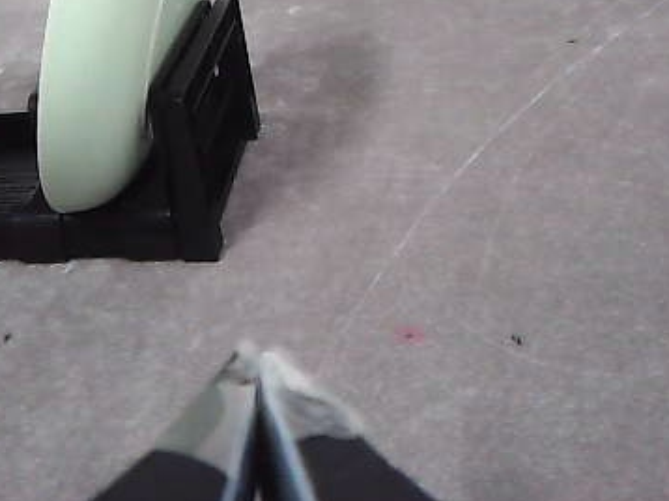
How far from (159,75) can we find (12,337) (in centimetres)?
12.1

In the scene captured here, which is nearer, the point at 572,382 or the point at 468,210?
the point at 572,382

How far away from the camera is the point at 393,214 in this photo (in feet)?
1.227

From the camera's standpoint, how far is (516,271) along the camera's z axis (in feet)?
1.096

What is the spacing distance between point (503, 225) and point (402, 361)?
0.089 m

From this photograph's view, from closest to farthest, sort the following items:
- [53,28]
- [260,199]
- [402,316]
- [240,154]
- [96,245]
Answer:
[53,28] → [402,316] → [96,245] → [260,199] → [240,154]

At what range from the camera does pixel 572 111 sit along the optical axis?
0.427 metres

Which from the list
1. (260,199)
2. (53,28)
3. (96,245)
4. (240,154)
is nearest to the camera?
(53,28)

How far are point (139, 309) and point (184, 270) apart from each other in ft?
0.093

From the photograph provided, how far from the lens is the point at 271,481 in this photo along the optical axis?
0.108 m

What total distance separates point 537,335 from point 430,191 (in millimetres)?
101

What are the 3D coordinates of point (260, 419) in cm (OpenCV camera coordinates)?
(-1.0, 2.2, 11.0)

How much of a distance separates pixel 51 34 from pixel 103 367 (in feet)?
0.410

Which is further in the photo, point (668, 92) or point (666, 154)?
point (668, 92)

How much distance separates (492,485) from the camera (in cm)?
25.8

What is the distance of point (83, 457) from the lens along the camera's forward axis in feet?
0.919

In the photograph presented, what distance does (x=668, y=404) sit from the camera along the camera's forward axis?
0.277 meters

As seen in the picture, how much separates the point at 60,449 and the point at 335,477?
217 mm

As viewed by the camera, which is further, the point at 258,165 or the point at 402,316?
the point at 258,165

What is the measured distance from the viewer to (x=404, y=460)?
0.268 meters

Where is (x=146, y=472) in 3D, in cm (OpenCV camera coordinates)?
(-2.0, 2.4, 9.1)

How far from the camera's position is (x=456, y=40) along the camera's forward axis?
20.16 inches

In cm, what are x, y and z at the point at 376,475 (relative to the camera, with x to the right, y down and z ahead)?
(0.4, 2.4, 9.3)
